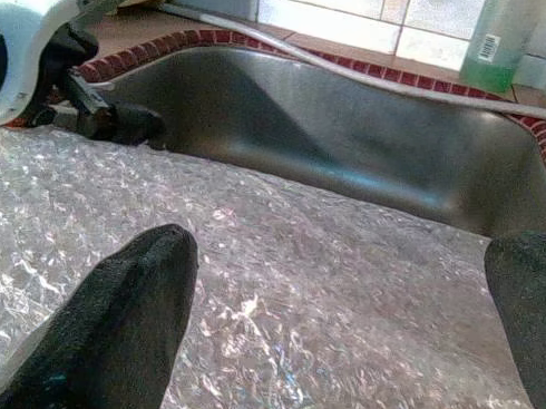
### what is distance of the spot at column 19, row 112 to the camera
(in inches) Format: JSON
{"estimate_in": 8.5}

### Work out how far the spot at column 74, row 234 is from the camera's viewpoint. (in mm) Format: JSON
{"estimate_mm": 170}

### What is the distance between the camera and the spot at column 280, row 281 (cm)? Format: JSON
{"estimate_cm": 16.1}

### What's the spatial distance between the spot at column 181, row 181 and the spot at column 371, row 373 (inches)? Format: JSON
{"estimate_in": 4.7}

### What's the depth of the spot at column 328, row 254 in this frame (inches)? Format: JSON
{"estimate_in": 7.0}

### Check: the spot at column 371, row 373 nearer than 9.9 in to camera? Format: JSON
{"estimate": true}

